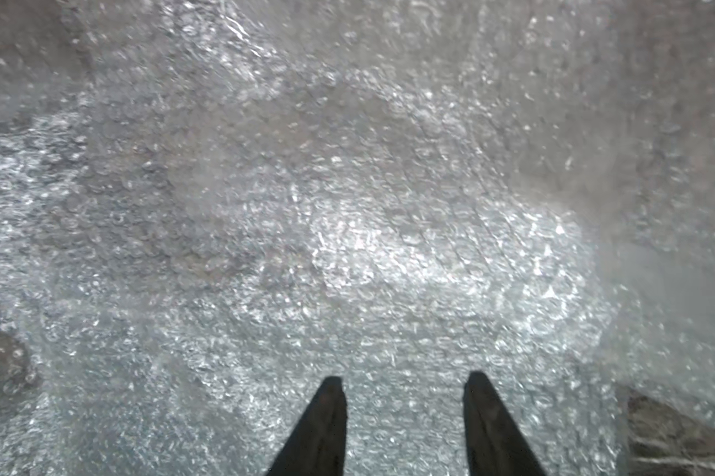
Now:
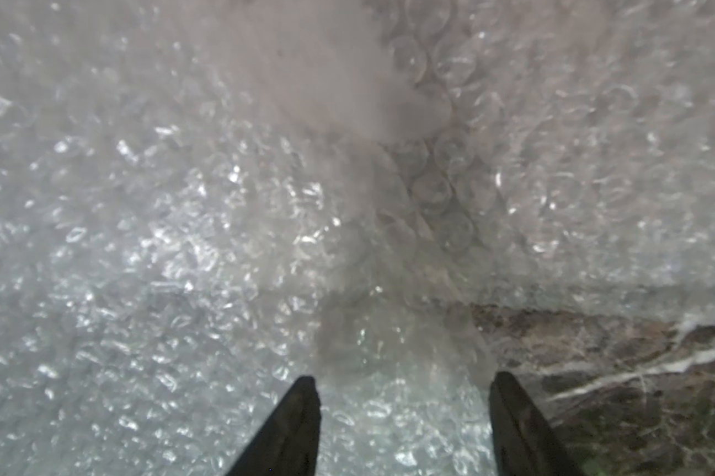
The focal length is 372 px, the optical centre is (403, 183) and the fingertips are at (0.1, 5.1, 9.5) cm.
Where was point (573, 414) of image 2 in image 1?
[645, 475]
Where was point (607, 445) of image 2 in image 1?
out of view
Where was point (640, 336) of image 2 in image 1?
[702, 439]
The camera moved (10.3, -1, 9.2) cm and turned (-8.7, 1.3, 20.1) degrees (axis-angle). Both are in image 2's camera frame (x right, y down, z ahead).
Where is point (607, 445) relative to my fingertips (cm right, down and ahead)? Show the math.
Same point in image 1: out of view, so can't triangulate
Depth by eye ≈ 12.5 cm
Right of the camera ≈ 6.9 cm
Down from the camera ≈ 8.3 cm
From the fingertips = (right, down, depth) − fingertips = (6.9, 8.3, 12.5) − (0.1, 5.1, 9.5) = (6.8, 3.2, 3.0) cm
Would closing now pinch that exact spot? no
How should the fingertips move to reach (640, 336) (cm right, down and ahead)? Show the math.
Same point in image 1: (702, 439)
Lens distortion: small
Corrected for the turn = (702, 439) rotated by (8.7, -1.3, -20.1) degrees = (724, 257)
Parallax in x = 724 − 640 = 84 px
Pixels from centre = 724 − 403 = 321 px
Depth = (focal length × move right − pixels from centre × move ahead) / parallax = (372 × 10.3 − 321 × 9.2) / 84 = (3831.6 − 2953.2) / 84 = 878.4 / 84 = 10.5 cm
Right of the camera ≈ 6.7 cm
Down from the camera ≈ 4.1 cm
From the fingertips = (right, down, depth) − fingertips = (6.7, 4.1, 10.5) − (0.1, 5.1, 9.5) = (6.6, -1.0, 1.0) cm
Would closing now pinch that exact spot? no
